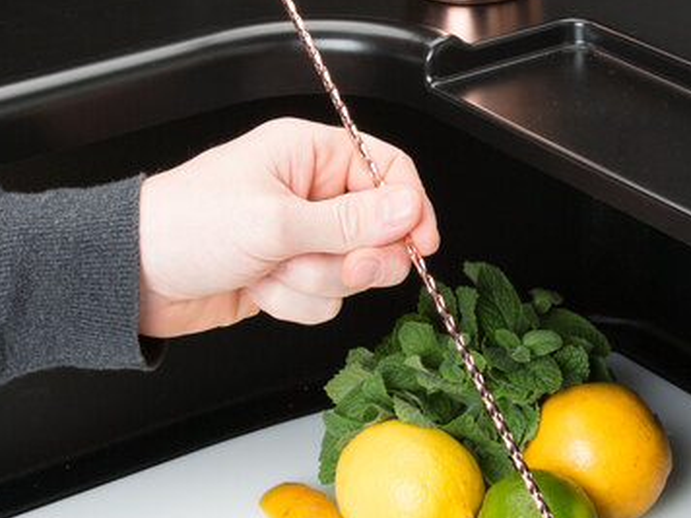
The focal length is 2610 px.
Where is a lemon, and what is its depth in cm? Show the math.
Position in the image: (604, 449)
Opposite edges: (550, 396), (657, 499)
Span in pixels = sqrt((657 - 550)^2 + (499 - 396)^2) = 149 px
Physical span ≈ 6.4 cm
Depth = focal length * physical span / span in pixels = 2610 * 6.4 / 149 = 112.1 cm
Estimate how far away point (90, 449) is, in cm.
120.8
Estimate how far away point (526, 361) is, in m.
1.148
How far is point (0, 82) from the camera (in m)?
1.061
